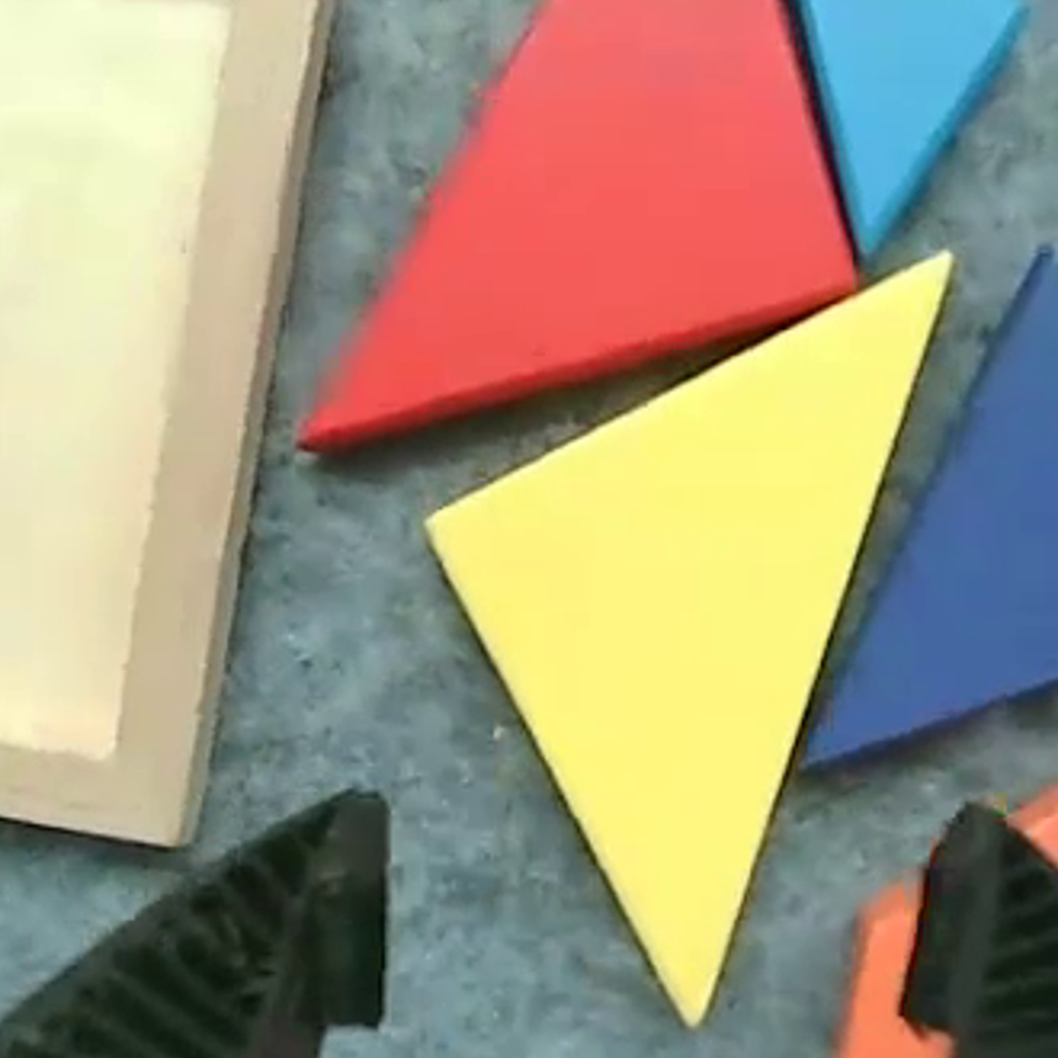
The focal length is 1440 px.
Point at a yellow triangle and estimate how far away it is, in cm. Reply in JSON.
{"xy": [652, 575], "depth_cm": 16.8}
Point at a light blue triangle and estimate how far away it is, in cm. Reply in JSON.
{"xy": [908, 33], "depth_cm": 16.4}
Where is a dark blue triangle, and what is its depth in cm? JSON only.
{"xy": [1043, 569], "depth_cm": 16.2}
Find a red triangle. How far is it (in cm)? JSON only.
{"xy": [629, 209], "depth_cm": 16.7}
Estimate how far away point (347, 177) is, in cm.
18.0
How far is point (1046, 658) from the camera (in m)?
0.16
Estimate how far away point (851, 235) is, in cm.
16.7
